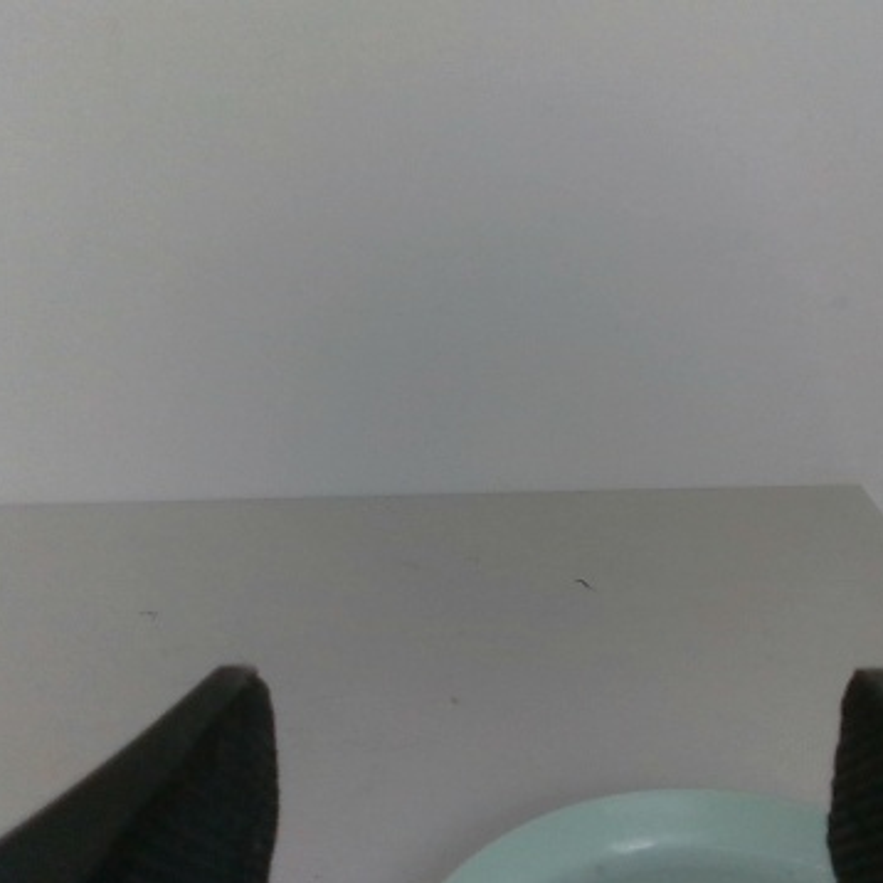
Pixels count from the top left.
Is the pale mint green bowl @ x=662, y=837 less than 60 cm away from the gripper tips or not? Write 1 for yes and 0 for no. 1
